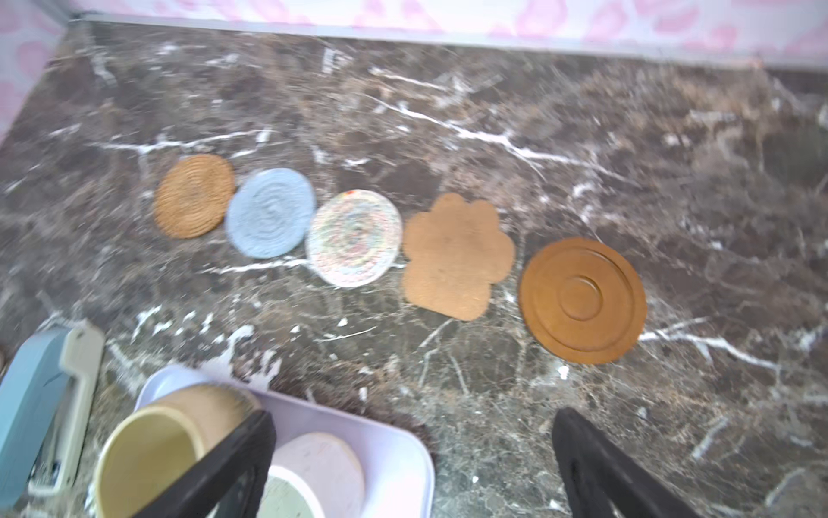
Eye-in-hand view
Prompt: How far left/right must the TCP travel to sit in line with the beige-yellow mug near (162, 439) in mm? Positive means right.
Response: -204

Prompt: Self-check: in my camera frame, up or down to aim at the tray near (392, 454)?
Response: down

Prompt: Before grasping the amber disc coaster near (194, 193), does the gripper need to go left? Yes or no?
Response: Yes.

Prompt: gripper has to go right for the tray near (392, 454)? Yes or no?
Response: No.

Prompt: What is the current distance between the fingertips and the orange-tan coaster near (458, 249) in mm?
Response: 221

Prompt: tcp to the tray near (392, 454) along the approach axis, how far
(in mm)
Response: 100

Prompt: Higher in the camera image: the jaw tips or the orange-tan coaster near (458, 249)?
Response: The orange-tan coaster near (458, 249).

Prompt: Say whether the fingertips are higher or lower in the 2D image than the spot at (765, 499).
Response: Higher.

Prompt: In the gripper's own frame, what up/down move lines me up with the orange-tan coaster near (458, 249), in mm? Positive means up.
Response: -40

